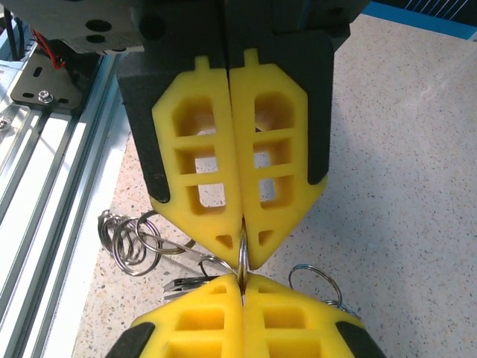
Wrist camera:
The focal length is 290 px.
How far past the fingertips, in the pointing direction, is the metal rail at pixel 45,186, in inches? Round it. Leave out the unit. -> 7
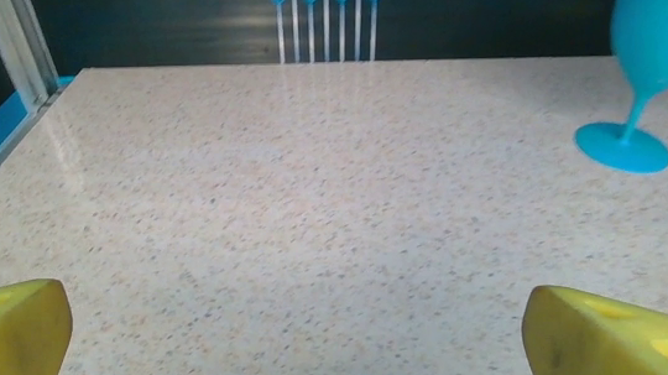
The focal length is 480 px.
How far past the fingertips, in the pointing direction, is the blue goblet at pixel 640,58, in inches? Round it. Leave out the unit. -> 11
